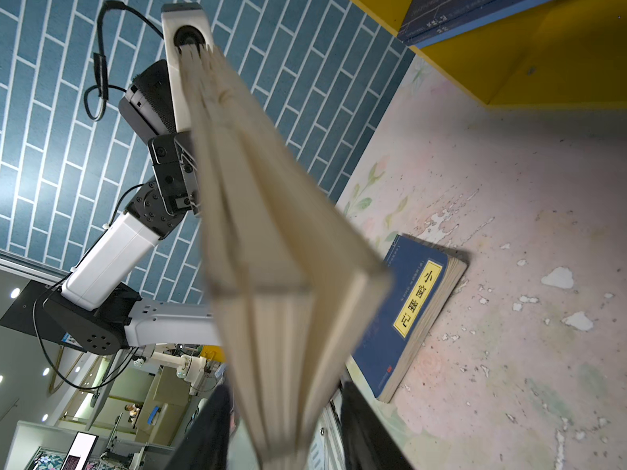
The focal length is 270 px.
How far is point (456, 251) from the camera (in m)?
0.325
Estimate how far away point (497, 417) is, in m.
0.230
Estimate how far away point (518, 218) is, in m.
0.273
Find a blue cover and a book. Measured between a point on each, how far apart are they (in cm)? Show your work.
Blue cover: pixel (381, 348), depth ≈ 35.8 cm
Book: pixel (428, 272), depth ≈ 32.8 cm
Gap across the image ≈ 10.8 cm
Depth gap = 35.8 − 32.8 = 3.0 cm
Distance = √(gap across the image² + depth gap²) = √(10.8² + 3.0²) = 11.2 cm
